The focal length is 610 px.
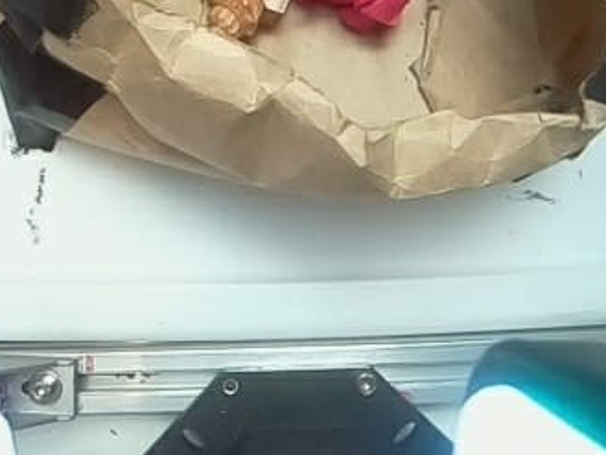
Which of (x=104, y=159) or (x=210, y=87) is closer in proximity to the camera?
(x=210, y=87)

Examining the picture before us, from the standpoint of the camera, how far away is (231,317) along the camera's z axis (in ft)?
0.90

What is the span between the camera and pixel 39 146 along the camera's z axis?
0.26m

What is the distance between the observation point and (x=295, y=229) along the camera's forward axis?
278 mm

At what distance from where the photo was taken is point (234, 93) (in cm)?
17.6

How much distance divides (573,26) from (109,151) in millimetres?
223

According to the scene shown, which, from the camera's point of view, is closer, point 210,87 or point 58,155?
point 210,87

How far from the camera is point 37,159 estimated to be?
0.864 feet

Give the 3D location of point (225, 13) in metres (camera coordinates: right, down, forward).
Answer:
(-0.033, -0.093, 0.259)

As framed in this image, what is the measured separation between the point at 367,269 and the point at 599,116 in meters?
0.12

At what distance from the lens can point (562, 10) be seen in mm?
295

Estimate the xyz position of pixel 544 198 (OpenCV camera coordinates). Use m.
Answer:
(0.112, -0.014, 0.295)

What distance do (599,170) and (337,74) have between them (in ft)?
0.43

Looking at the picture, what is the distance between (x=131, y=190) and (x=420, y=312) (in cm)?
14.1

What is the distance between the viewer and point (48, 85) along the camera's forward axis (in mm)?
215

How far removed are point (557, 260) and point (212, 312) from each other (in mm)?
160

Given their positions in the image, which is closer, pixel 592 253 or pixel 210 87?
pixel 210 87

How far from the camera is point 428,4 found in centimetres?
29.7

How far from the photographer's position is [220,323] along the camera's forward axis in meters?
0.27

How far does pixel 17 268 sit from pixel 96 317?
4.3cm

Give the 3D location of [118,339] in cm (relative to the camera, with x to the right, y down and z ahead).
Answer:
(-8.2, 5.1, 26.8)
